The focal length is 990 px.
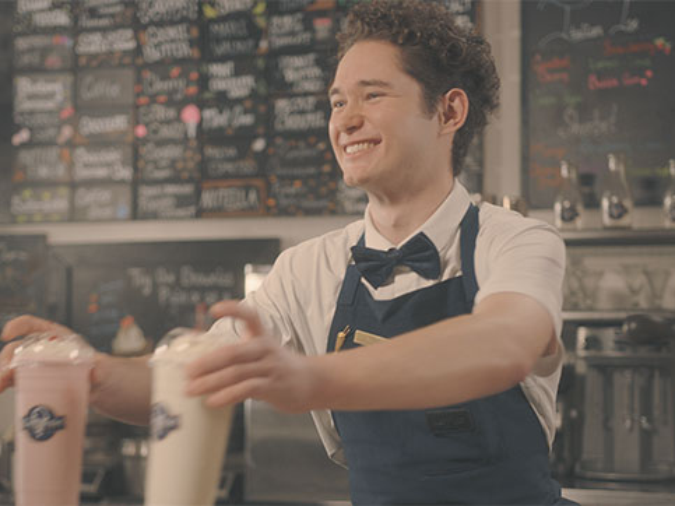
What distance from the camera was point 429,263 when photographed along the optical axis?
1.69 m

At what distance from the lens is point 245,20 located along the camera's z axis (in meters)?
4.09

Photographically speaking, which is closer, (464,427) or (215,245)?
(464,427)

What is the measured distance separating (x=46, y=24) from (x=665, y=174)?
2.63 m

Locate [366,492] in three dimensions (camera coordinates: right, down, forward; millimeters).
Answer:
(49, 399, 1653)

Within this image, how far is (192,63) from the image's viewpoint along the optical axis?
4125mm

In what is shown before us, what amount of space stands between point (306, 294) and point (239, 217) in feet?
7.31

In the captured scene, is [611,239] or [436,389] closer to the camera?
[436,389]

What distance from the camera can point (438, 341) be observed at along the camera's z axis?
1.11m

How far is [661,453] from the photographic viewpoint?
3.38 m

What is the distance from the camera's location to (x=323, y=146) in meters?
3.97

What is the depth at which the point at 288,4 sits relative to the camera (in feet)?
13.2

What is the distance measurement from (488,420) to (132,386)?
60 centimetres

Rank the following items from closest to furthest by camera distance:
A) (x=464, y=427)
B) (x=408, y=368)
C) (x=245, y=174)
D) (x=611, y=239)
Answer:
(x=408, y=368), (x=464, y=427), (x=611, y=239), (x=245, y=174)

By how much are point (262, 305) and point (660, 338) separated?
6.18ft

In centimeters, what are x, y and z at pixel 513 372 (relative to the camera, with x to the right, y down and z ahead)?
(20, 14, 116)

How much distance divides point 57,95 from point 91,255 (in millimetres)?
719

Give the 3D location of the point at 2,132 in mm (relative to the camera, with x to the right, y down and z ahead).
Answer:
(-1460, -526, 4263)

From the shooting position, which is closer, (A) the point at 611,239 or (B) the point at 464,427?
(B) the point at 464,427

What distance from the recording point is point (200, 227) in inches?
161

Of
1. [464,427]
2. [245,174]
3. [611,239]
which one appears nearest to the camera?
[464,427]

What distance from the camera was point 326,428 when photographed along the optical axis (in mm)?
1839

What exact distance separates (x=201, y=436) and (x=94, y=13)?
3619 millimetres
